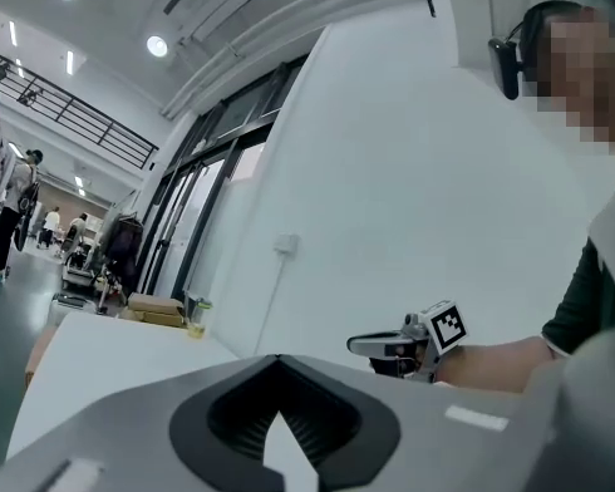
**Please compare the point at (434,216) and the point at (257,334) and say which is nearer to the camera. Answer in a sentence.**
The nearer to the camera, of the point at (434,216) and the point at (257,334), is the point at (434,216).

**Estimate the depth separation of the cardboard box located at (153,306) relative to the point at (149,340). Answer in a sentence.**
In this image, the cardboard box located at (153,306) is behind the point at (149,340) by roughly 25.9 cm.

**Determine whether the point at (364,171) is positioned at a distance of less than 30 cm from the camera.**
nope

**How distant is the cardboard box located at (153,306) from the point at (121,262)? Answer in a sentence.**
The distance separating the point at (121,262) and the cardboard box located at (153,306) is roughly 250.0 cm.

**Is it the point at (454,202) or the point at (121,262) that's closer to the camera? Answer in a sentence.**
Weighing the point at (454,202) against the point at (121,262) for camera distance, the nearer is the point at (454,202).

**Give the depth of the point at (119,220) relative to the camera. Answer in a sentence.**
Relative to the camera, the point at (119,220) sits at a depth of 220.9 cm.

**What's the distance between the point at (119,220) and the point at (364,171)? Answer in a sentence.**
The distance separating the point at (119,220) and the point at (364,171) is roughly 354.8 cm.

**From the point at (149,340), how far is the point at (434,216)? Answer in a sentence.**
The Euclidean distance from the point at (149,340) to the point at (434,216) measures 105.5 cm.

